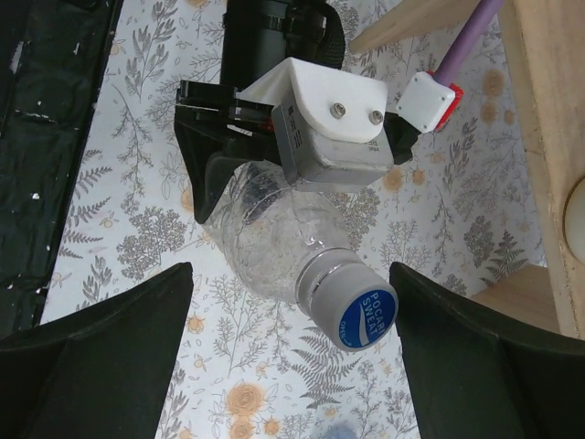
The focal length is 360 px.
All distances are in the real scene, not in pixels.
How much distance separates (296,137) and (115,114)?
29.6 centimetres

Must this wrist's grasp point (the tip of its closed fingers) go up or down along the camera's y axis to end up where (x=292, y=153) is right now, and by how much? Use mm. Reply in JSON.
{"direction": "up", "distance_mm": 46}

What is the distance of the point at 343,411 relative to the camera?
1.586 feet

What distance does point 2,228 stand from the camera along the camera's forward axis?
0.34 metres

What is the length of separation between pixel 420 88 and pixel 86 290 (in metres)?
0.37

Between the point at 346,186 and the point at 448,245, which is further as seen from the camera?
the point at 448,245

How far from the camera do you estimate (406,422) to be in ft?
1.70

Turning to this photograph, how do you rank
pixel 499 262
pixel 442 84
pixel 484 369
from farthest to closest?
pixel 499 262 > pixel 442 84 > pixel 484 369

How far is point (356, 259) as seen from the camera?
0.465 ft

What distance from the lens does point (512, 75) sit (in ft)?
0.83

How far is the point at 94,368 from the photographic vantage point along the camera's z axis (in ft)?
0.25

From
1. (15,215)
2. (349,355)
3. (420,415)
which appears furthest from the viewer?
(349,355)

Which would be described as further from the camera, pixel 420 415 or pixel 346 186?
pixel 346 186

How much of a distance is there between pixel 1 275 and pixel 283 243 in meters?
0.35

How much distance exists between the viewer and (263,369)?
0.44 m

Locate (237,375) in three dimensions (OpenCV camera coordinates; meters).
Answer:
(-0.067, 0.183, 0.432)

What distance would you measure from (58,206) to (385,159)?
1.130 ft

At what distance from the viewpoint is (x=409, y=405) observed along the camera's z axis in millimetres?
517

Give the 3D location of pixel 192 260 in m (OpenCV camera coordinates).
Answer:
(-0.112, 0.041, 0.400)

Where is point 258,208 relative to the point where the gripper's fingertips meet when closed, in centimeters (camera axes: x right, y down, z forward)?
(-1.5, -2.6, 1.7)

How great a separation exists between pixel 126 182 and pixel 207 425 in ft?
0.98

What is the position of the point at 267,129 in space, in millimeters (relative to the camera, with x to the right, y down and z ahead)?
(-13, -48, 185)

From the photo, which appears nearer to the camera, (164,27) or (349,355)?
(164,27)

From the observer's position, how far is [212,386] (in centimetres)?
42.4

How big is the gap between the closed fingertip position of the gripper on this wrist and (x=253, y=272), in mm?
21

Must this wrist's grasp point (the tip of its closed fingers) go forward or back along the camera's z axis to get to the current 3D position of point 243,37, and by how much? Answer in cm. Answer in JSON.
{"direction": "forward", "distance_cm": 4.0}

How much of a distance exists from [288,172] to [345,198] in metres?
0.31
